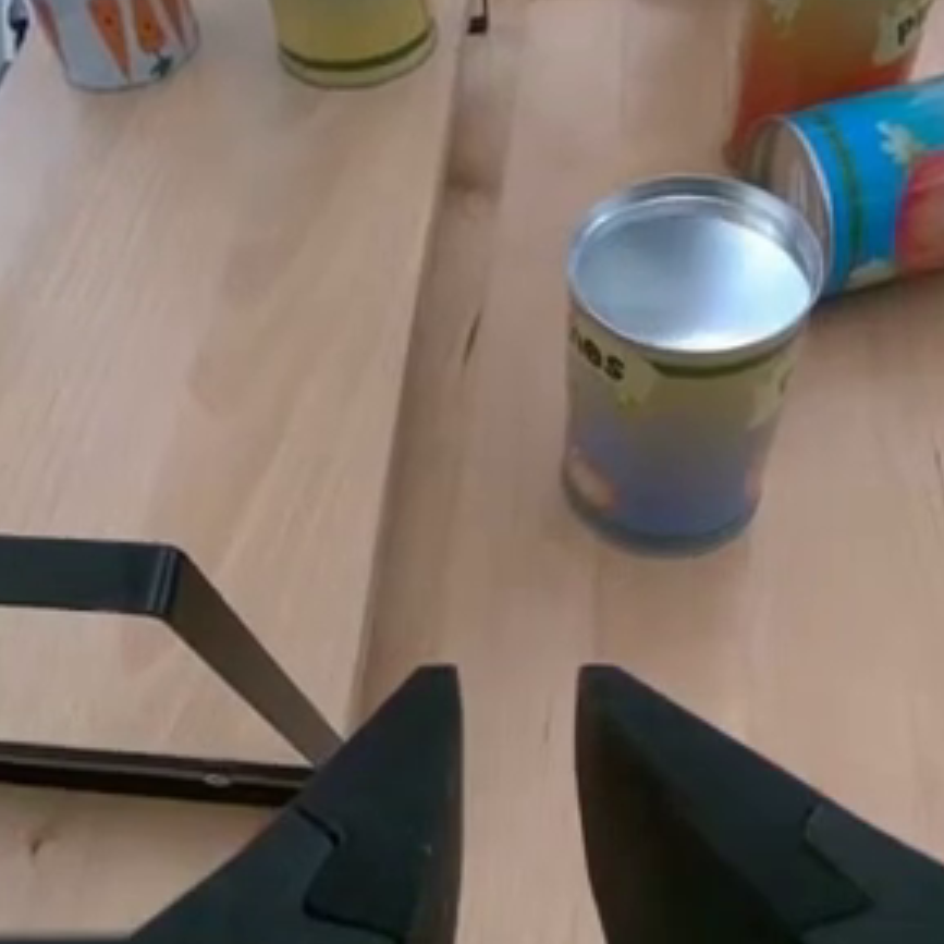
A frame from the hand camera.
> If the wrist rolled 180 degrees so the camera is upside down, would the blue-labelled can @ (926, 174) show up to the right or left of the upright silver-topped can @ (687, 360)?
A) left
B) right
A
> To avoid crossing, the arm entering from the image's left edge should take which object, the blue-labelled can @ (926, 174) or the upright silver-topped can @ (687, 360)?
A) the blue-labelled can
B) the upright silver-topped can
B
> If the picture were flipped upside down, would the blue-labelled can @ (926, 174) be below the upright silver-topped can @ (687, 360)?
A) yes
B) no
A
